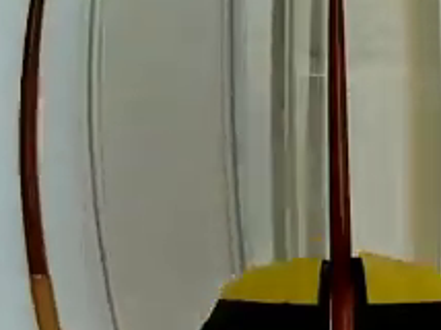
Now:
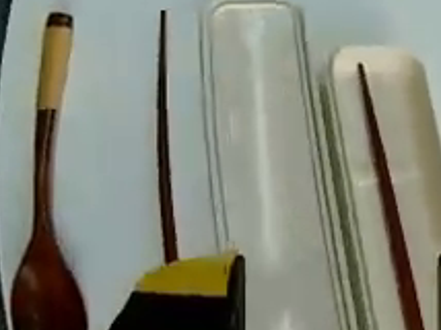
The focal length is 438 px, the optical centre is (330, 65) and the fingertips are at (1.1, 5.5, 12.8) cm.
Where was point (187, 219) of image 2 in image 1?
[54, 93]
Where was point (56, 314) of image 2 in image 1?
out of view
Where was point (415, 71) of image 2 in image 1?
out of view
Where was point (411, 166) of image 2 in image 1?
[397, 59]
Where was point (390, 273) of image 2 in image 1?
[325, 216]
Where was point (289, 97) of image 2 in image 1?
out of view
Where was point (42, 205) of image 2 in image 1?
out of view
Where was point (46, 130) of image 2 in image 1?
out of view
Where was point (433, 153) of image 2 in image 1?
[429, 48]
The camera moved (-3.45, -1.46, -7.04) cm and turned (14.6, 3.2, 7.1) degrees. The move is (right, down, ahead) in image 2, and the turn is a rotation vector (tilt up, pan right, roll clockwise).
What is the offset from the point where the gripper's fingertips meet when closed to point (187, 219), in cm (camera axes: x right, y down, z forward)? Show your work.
Same point in image 1: (54, 93)
Lens distortion: too large to triangulate
Depth by eye ~ 19.0 cm
Right of the camera ~ -6.7 cm
Down from the camera ~ 7.3 cm
Offset = (right, down, depth) - fingertips = (-6.7, 7.3, 19.0) - (1.1, 5.5, 12.8) = (-7.8, 1.8, 6.2) cm
Between the fingers? no
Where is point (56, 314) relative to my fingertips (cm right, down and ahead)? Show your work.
Same point in image 1: out of view, so can't triangulate
Depth by eye ~ 14.2 cm
Right of the camera ~ -12.1 cm
Down from the camera ~ 11.0 cm
Offset = (right, down, depth) - fingertips = (-12.1, 11.0, 14.2) - (1.1, 5.5, 12.8) = (-13.2, 5.5, 1.4) cm
Between the fingers? no
